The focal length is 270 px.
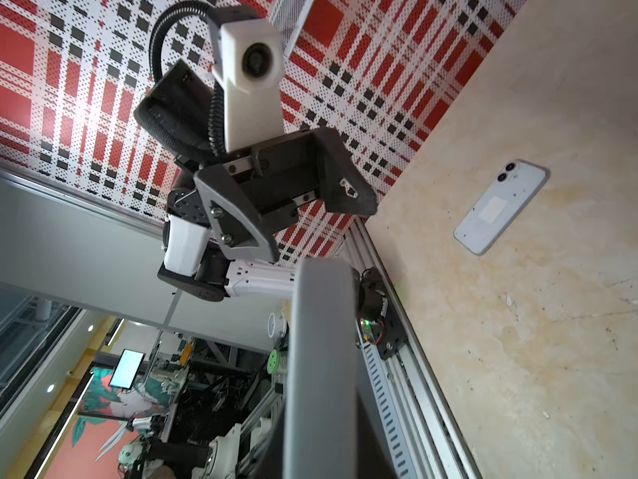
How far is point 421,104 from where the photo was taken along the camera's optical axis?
0.680 meters

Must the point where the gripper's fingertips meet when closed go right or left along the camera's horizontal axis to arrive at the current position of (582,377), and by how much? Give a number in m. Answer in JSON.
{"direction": "right", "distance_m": 0.279}

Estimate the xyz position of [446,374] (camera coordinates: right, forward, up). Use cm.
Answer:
(19.5, 41.6, -19.3)

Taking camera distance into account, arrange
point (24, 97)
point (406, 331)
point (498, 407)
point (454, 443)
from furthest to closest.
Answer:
point (24, 97) → point (406, 331) → point (454, 443) → point (498, 407)

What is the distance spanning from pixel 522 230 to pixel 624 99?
18.5 cm

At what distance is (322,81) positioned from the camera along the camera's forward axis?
0.626m

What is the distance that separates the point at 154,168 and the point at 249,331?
25.60 inches

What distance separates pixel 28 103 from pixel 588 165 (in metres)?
1.029

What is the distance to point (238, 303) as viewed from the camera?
986 mm

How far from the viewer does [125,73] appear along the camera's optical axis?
57.0 centimetres

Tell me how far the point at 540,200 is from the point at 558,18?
0.330m

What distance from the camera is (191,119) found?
0.237 m

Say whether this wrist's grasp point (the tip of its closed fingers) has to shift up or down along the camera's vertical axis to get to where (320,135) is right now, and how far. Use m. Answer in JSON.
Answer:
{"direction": "up", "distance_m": 0.127}

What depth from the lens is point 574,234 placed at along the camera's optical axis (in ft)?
1.097

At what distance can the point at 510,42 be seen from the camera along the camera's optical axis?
53.6cm

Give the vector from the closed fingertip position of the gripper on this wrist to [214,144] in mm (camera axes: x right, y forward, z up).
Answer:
(-84, 121, 121)

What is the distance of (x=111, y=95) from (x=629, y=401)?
0.933 metres

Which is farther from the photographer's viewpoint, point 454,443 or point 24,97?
point 24,97

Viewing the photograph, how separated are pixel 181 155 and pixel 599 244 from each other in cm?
47.1

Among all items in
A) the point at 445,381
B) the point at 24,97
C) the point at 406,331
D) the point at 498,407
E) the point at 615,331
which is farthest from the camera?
the point at 24,97

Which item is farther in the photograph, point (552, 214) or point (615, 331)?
point (552, 214)

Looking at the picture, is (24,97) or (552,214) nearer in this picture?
(552,214)

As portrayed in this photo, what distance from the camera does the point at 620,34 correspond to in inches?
14.36

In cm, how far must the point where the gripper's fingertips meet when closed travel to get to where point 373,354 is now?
50.5

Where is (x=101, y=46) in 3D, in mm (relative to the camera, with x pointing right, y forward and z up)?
(-448, 540, 372)

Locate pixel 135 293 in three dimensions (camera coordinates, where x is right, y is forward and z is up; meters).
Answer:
(-0.614, 0.895, -0.167)

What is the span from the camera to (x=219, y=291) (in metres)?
0.506
